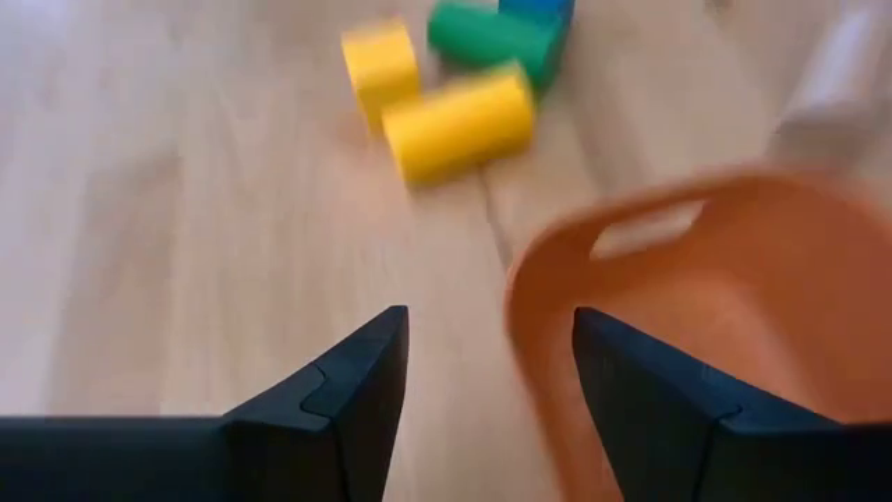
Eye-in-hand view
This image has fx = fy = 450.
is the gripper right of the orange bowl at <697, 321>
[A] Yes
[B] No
[B]
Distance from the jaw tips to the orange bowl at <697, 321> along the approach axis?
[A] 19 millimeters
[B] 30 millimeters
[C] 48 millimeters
[C]
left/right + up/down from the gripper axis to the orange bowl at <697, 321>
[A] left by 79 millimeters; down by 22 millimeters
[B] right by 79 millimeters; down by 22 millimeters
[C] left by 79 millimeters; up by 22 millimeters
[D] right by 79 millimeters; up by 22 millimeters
[B]
